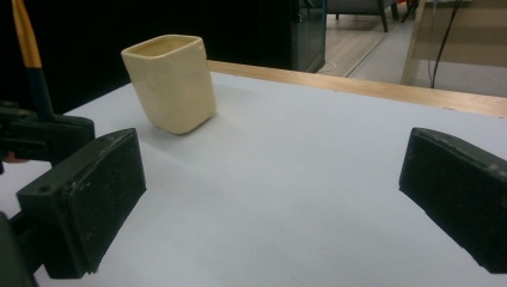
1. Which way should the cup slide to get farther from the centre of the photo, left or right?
Left.
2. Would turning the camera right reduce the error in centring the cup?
No.
